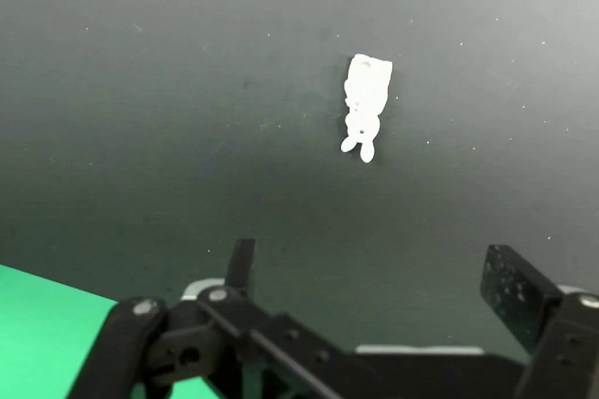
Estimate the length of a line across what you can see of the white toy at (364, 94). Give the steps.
Real size ≈ 9.1 cm
Edge pixels: (351, 149), (374, 57)
Apparent size = √((374 − 351)² + (149 − 57)²) = 95 px
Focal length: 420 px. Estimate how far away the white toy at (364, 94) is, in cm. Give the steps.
Distance = focal length × real size ÷ apparent size = 420 × 9.1 ÷ 95 = 40.2 cm
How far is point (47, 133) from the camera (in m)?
0.476
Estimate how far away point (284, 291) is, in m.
0.536
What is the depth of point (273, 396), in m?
0.103
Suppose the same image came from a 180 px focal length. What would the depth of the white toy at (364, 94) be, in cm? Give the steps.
Distance = focal length × real size ÷ apparent size = 180 × 9.1 ÷ 95 = 17.2 cm
